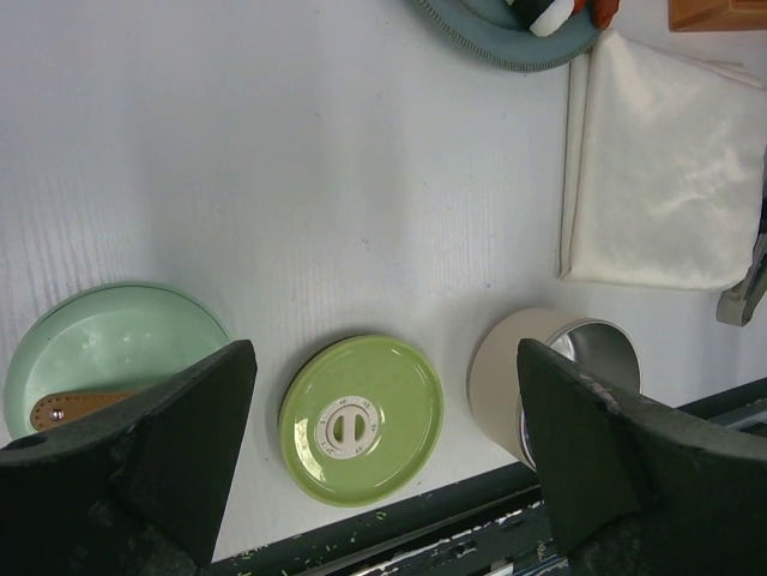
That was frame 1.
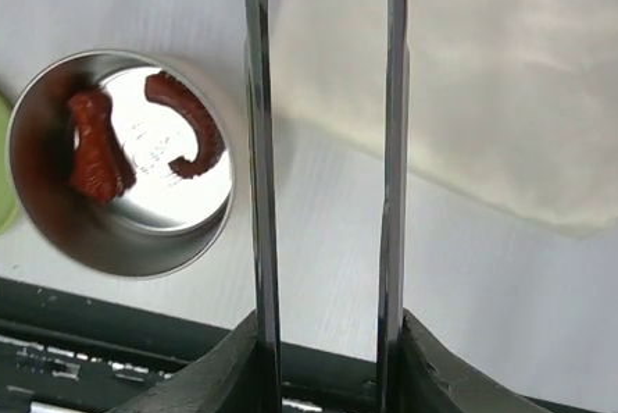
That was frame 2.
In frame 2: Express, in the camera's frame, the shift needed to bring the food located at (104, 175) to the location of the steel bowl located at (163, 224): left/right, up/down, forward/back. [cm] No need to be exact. 3 centimetres to the right; 3 centimetres down; 3 centimetres forward.
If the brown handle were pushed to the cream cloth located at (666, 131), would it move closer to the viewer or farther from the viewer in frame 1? Farther.
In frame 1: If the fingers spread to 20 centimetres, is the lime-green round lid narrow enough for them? Yep.
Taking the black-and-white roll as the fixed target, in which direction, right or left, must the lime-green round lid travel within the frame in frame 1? Right.
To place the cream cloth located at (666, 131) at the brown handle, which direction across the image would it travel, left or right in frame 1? Left.
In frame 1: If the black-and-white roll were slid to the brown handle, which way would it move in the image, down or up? Down.
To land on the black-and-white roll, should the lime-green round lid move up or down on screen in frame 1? Up.
